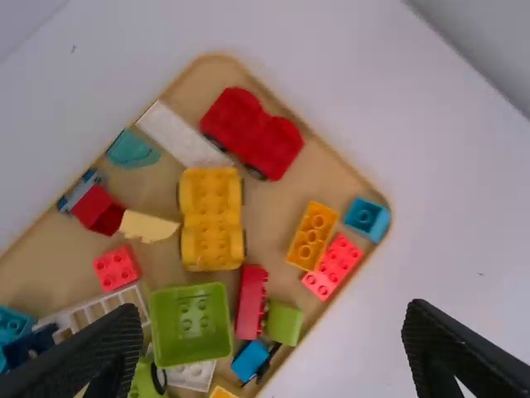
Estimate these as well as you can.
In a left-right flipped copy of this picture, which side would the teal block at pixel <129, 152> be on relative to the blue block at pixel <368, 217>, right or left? right
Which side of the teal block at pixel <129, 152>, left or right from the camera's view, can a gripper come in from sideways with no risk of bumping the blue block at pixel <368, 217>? left
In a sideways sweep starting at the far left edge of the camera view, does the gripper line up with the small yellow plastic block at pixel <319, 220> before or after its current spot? after
